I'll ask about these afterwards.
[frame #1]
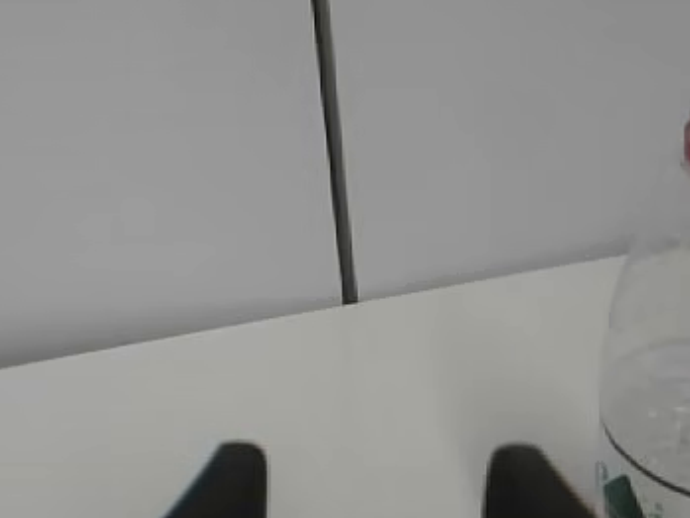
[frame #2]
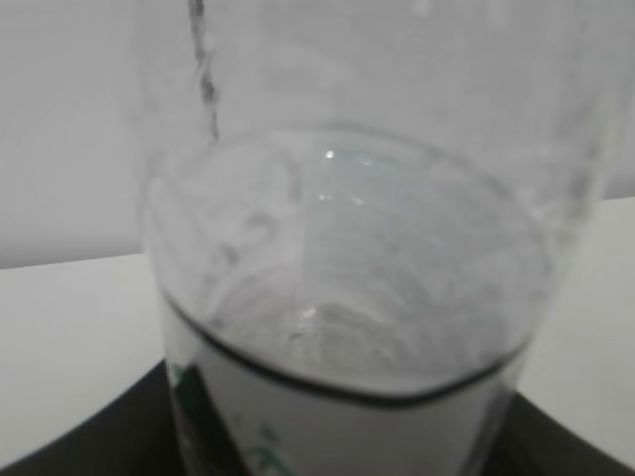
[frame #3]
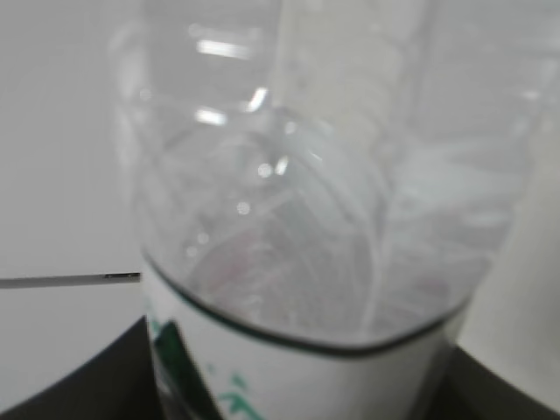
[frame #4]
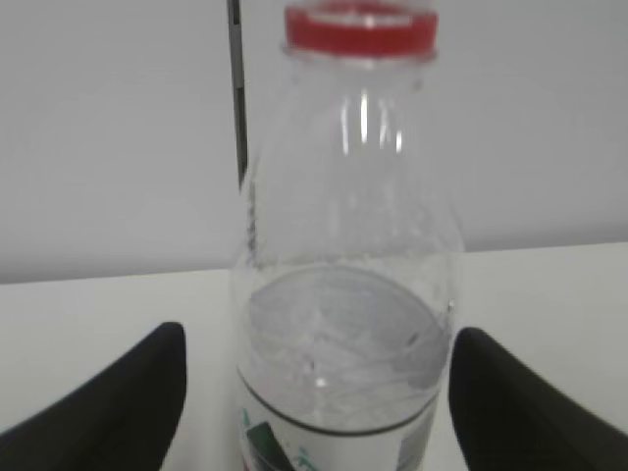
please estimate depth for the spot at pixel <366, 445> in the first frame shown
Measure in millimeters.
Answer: 453 millimetres
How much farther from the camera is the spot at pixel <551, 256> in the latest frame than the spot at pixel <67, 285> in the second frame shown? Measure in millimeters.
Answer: 93 millimetres
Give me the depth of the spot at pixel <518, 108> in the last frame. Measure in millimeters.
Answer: 387 millimetres
